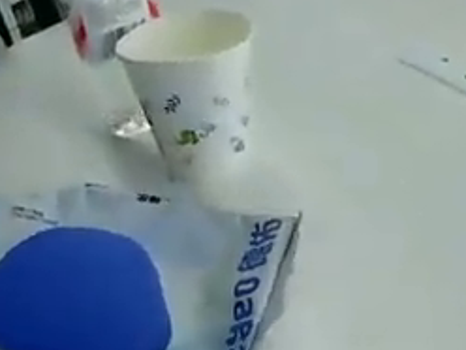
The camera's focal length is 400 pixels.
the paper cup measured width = 54 mm
